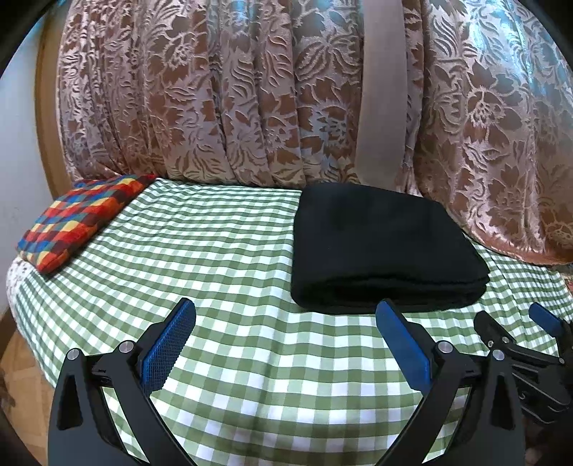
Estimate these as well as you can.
pixel [141, 321] distance from viewpoint: 226 millimeters.
range to pixel [427, 224]: 304 millimeters.
pixel [135, 364] camera depth: 57 millimeters.
depth at pixel [322, 95]: 364 millimeters.
real distance pixel [318, 242] to pixel [141, 321]: 251 millimeters.
